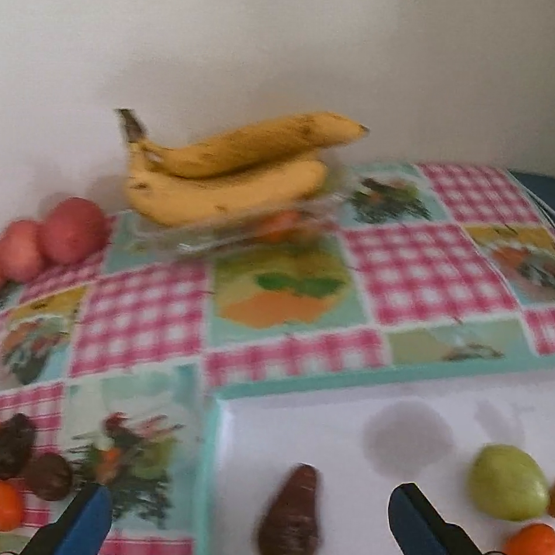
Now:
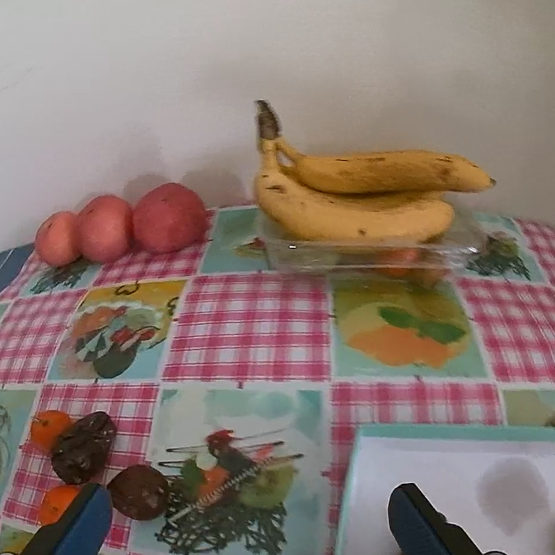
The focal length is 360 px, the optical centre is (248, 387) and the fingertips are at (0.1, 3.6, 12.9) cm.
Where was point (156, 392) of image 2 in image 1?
[63, 389]
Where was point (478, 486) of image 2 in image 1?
[362, 435]
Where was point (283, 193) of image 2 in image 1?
[148, 189]
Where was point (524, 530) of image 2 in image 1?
[423, 478]
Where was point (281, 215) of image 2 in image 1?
[147, 209]
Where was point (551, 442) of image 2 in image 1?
[449, 379]
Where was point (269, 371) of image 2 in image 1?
[151, 353]
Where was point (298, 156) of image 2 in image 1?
[164, 151]
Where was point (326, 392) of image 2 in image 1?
[200, 363]
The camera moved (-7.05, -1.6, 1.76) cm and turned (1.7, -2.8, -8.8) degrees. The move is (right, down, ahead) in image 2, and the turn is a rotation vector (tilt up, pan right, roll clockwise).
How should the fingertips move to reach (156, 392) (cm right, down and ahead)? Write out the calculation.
Match in image 1: (63, 389)
Lens distortion: too large to triangulate
Depth by eye ≈ 26.1 cm
Right of the camera = (x − centre x) × depth ÷ focal length = (156 − 248) × 26.1 ÷ 360 = -6.7 cm
Down from the camera = (y − centre y) × depth ÷ focal length = (392 − 387) × 26.1 ÷ 360 = 0.4 cm
Offset = (right, down, depth) − fingertips = (-6.7, 0.4, 26.1) − (0.1, 3.6, 12.9) = (-6.8, -3.2, 13.2) cm
Between the fingers? no
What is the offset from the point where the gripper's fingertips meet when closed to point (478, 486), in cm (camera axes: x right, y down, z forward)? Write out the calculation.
Match in image 1: (362, 435)
Lens distortion: too large to triangulate
Depth by eye ≈ 18.3 cm
Right of the camera ≈ 14.2 cm
Down from the camera ≈ 6.1 cm
Offset = (right, down, depth) − fingertips = (14.2, 6.1, 18.3) − (0.1, 3.6, 12.9) = (14.1, 2.5, 5.4) cm
Between the fingers? no
